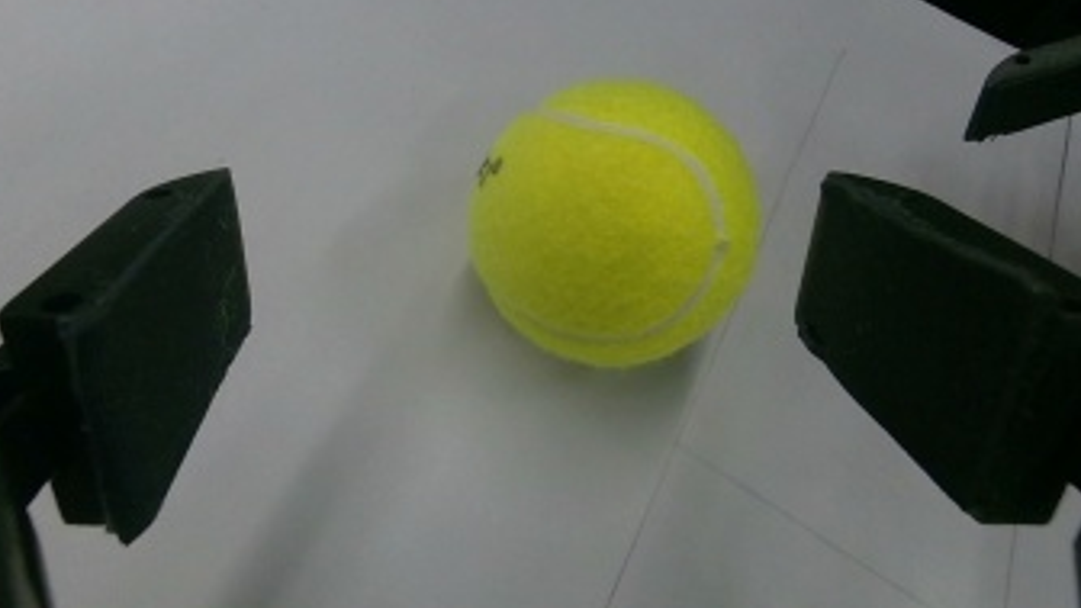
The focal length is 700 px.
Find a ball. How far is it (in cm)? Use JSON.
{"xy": [616, 220], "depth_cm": 13.6}
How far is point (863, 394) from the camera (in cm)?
9.0
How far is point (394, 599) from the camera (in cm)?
14.9
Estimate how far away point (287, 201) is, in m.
0.190
